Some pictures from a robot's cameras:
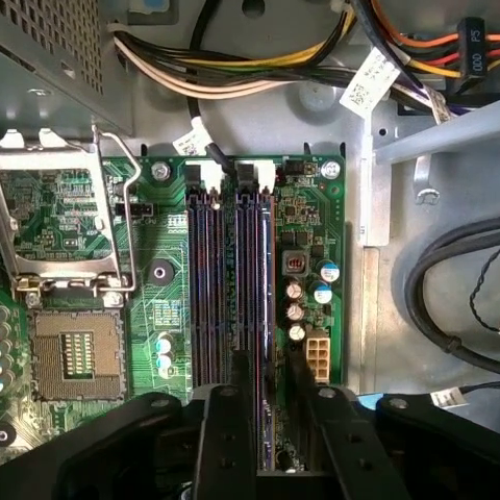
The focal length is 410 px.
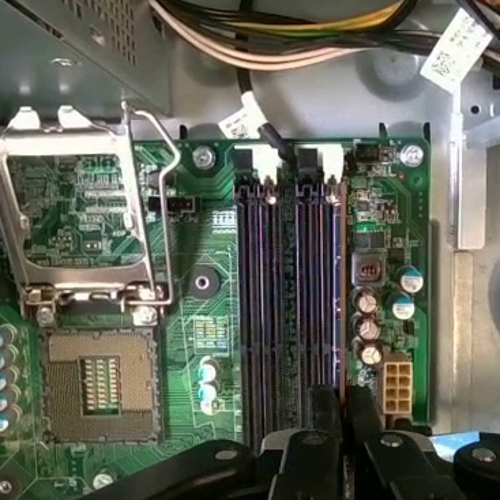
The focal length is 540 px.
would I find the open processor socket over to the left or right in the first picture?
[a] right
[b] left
[b]
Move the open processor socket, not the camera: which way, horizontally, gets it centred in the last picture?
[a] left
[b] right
[b]
